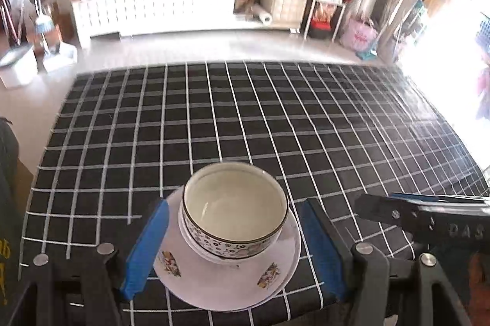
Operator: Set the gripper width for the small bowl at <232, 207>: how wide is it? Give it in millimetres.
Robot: That'd be about 96 mm.
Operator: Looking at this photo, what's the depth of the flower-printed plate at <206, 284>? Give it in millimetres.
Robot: Roughly 249 mm.
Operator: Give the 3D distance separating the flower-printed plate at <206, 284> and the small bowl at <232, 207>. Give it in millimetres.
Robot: approx 111 mm
